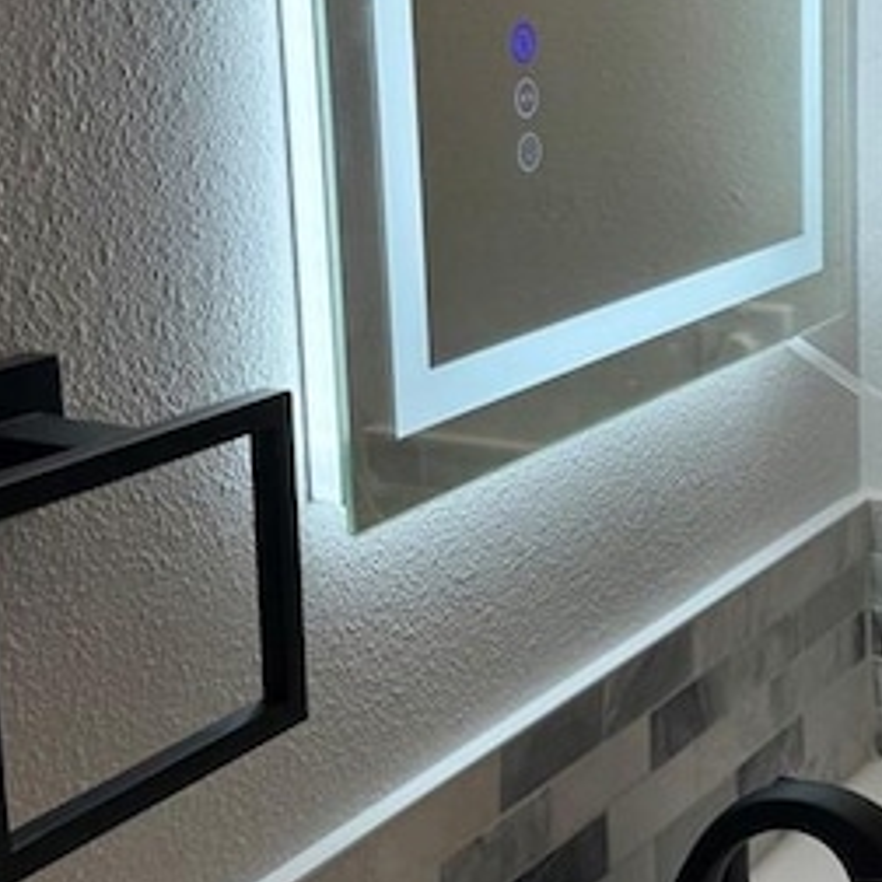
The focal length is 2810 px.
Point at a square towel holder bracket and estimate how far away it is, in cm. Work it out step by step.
Position in the image: (33, 474)
Endpoints: (54, 362), (68, 852)
Apparent span = sqrt((68 - 54)**2 + (852 - 362)**2) = 490 px
True span ~ 17.7 cm
Distance = focal length * true span / apparent span = 2810 * 17.7 / 490 = 101.5 cm
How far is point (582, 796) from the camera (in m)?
1.37
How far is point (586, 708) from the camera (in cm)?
136.2
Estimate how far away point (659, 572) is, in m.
1.45
